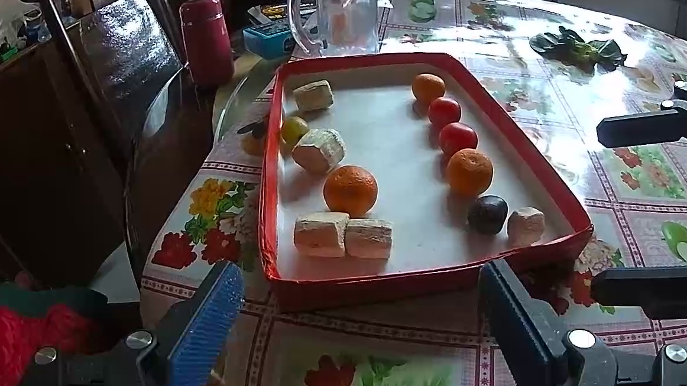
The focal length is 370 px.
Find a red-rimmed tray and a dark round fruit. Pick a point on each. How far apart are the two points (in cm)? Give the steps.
Red-rimmed tray: pixel (389, 138), depth ≈ 33.1 cm
Dark round fruit: pixel (488, 212), depth ≈ 22.5 cm
Gap in the image plane ≈ 7.9 cm
Depth gap = 33.1 − 22.5 = 10.6 cm
Distance = √(gap in the image plane² + depth gap²) = √(7.9² + 10.6²) = 13.2 cm
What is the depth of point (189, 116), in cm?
45.6
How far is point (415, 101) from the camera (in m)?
0.383
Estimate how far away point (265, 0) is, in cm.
176.3
